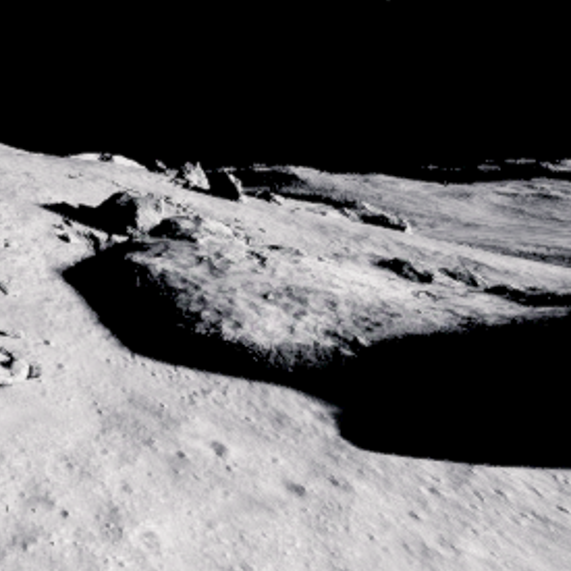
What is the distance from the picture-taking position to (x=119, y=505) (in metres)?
10.4

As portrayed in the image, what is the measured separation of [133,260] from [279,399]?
900 cm

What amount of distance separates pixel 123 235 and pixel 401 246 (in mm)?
31728

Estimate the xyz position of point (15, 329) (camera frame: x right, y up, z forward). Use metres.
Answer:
(-6.28, -0.83, 16.72)

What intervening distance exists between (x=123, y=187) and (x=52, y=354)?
33923 mm

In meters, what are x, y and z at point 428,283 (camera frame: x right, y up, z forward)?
(7.74, 0.32, 35.61)

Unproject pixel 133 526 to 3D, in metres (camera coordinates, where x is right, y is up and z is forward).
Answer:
(-1.96, -3.06, 9.87)

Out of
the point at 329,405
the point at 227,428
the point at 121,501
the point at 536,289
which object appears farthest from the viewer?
the point at 536,289

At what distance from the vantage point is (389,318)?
21.7 metres

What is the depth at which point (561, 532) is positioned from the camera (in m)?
13.1

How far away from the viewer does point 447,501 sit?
43.8 feet

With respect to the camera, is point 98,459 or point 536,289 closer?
point 98,459

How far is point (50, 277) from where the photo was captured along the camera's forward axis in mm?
22635

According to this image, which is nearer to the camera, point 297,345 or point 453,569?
point 453,569

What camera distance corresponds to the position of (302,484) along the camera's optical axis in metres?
12.6

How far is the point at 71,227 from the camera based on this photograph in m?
30.1

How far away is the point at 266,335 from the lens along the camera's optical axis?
19412 millimetres

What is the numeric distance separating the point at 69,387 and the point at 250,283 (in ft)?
30.4

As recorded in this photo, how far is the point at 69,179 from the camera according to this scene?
44.1m

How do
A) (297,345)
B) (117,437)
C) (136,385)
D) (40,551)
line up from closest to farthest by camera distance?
(40,551) < (117,437) < (136,385) < (297,345)

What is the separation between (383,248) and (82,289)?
3502 centimetres

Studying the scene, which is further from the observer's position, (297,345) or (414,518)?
(297,345)

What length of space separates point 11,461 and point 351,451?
6905 mm
